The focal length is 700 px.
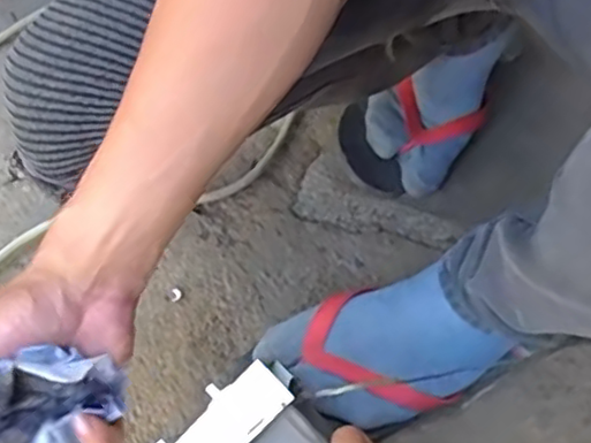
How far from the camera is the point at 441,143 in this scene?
0.72 m

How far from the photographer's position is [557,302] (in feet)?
1.31

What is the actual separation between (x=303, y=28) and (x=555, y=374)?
16.37 inches

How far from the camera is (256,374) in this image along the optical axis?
0.45 meters

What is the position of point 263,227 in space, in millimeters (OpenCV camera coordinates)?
(-34, 6, 684)

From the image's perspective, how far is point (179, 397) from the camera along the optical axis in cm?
58.5

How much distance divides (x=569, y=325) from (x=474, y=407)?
236mm

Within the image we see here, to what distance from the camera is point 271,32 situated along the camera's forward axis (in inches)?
14.83

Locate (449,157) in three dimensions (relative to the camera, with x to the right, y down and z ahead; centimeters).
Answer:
(14.6, -6.3, 72.2)

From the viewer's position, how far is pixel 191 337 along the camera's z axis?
614 mm

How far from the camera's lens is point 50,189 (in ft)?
1.57

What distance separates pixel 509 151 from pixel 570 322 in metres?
0.48

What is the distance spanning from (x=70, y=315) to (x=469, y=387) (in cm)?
36.6

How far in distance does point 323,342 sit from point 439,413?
0.393 feet

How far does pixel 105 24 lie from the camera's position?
1.406 feet

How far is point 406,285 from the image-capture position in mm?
592

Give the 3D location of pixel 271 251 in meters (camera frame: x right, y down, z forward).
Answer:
(-0.026, 0.029, 0.673)

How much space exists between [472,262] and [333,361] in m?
0.14
